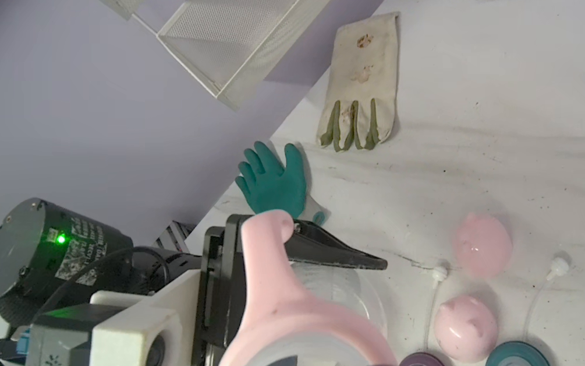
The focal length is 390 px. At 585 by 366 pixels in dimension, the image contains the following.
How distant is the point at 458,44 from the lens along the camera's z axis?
0.585 metres

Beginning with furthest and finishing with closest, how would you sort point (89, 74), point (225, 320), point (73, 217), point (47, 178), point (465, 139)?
point (47, 178)
point (89, 74)
point (465, 139)
point (73, 217)
point (225, 320)

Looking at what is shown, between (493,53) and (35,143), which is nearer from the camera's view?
(493,53)

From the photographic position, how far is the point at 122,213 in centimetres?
74.7

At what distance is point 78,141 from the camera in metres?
0.663

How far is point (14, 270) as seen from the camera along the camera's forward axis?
0.240 metres

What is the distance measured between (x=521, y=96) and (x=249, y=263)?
1.581 ft

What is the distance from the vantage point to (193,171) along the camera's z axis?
76.8 centimetres

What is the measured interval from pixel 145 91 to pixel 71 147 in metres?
0.128

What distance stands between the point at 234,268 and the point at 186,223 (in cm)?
60.6

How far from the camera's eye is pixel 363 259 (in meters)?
0.209

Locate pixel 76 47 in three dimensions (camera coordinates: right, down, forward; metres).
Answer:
(-0.270, -0.161, 0.607)

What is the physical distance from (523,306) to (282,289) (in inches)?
14.36

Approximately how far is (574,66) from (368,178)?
0.311 m

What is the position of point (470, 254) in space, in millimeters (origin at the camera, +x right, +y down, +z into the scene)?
(199, 74, 402)

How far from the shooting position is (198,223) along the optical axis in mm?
778

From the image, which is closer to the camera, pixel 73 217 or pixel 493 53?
pixel 73 217

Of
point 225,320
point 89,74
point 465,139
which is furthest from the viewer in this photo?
point 89,74

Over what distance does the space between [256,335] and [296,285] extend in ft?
0.073

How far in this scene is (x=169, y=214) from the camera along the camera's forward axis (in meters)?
0.789

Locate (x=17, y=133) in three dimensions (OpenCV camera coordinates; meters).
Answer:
(-0.354, -0.057, 0.628)

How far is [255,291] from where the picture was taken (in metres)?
0.144

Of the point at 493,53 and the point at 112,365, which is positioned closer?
the point at 112,365
